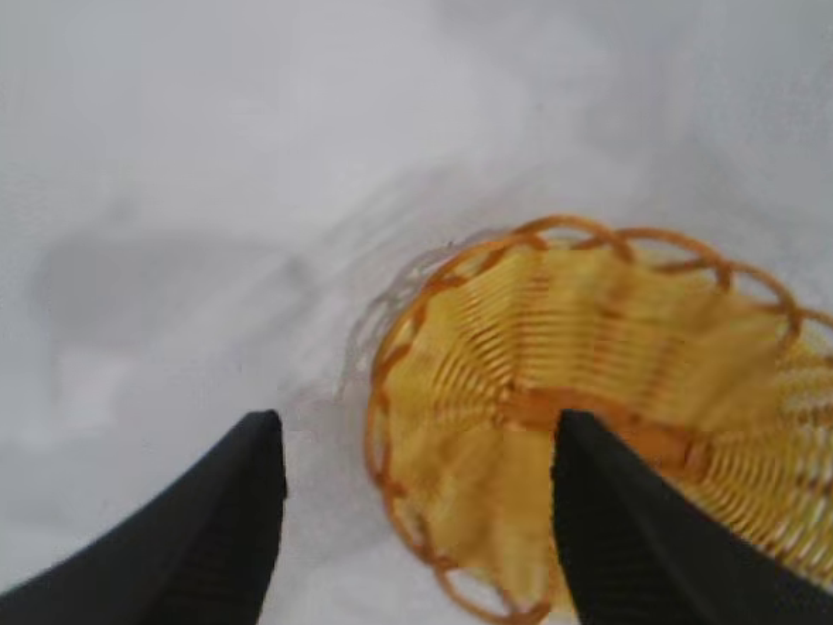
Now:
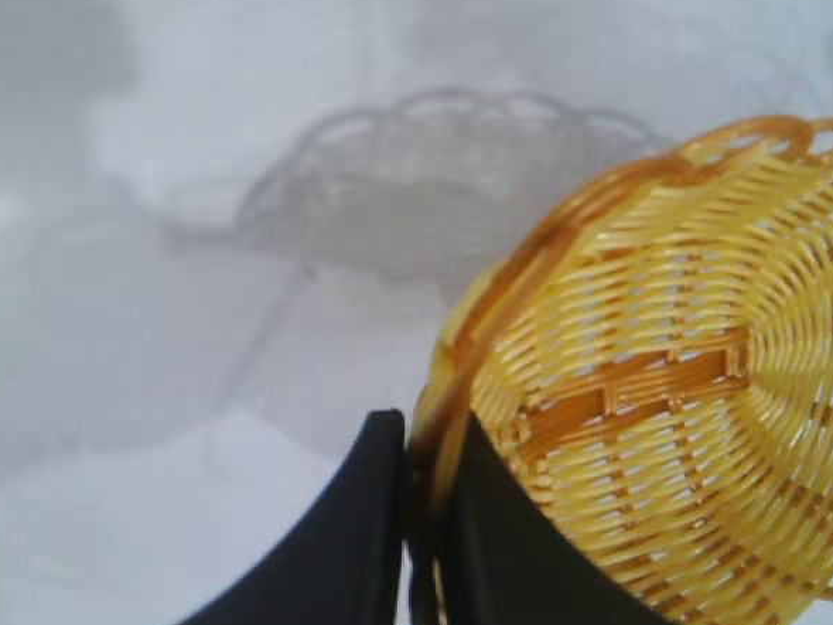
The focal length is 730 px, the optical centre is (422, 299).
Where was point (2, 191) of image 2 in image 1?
[204, 228]
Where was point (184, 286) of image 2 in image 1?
[353, 275]
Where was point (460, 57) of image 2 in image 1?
[533, 29]
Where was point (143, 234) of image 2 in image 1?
[312, 238]
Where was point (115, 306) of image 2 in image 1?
[303, 303]
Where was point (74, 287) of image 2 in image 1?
[269, 293]
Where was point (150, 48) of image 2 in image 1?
[287, 93]
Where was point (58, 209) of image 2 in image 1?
[246, 233]
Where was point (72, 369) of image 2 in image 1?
[281, 363]
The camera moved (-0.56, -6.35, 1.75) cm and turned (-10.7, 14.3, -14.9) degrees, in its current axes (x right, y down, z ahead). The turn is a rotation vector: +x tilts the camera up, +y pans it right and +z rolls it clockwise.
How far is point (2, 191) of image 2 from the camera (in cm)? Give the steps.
Same point in image 1: (204, 228)
Lens distortion: small
With the camera's turn undone = (204, 228) rotated by (10.7, -14.3, 14.9) degrees = (21, -20)
Parallax in y = -20 - 191 = -211 px
Pixels from centre = -20 - 299 = -319 px
Depth = (focal length * move down - pixels from centre * move ahead) / parallax = (730 * (-6.35) - (-319) * 1.75) / (-211) = (-4635.5 - (-558.25)) / (-211) = -4077.25 / (-211) = 19.3 cm
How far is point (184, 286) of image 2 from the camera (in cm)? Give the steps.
Same point in image 1: (353, 275)
Lens distortion: small
With the camera's turn undone = (353, 275) rotated by (10.7, -14.3, 14.9) degrees = (186, 88)
Parallax in y = 88 - 286 = -198 px
Pixels from centre = 88 - 299 = -211 px
Depth = (focal length * move down - pixels from centre * move ahead) / parallax = (730 * (-6.35) - (-211) * 1.75) / (-198) = (-4635.5 - (-369.25)) / (-198) = -4266.25 / (-198) = 21.5 cm
